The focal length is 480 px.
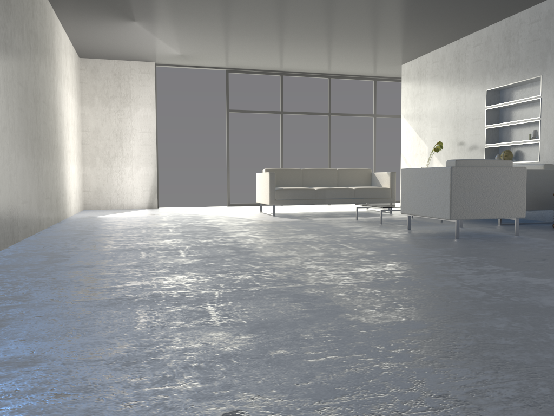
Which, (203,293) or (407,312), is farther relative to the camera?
(203,293)

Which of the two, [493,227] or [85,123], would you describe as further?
[85,123]

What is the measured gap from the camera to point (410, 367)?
1269mm

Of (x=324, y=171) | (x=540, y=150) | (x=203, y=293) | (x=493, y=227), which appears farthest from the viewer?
(x=324, y=171)

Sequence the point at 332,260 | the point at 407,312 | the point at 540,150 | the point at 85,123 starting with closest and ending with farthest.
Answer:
the point at 407,312
the point at 332,260
the point at 540,150
the point at 85,123

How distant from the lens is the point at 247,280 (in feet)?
7.75

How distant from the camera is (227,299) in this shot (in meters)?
1.99

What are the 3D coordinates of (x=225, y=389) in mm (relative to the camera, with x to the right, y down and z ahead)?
(-123, 432, 1141)

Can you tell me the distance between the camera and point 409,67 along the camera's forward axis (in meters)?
8.22

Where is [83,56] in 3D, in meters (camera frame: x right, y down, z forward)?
(-3.13, -2.45, 7.76)

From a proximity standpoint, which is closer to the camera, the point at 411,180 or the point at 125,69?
the point at 411,180

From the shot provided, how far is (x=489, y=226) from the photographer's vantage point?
4940 millimetres

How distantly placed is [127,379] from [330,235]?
3.13 m

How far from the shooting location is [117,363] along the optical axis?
131 centimetres

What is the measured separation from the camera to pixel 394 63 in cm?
834

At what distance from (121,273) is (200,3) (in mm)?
3948

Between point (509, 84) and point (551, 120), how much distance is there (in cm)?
87

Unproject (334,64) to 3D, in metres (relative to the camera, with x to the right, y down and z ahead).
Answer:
(1.01, -2.51, 8.39)

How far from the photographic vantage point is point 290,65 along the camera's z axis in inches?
333

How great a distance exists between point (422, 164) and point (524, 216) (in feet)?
12.7

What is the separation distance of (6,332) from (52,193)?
13.6ft

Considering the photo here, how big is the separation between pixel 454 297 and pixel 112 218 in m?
5.20

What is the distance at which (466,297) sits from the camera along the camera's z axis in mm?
2008
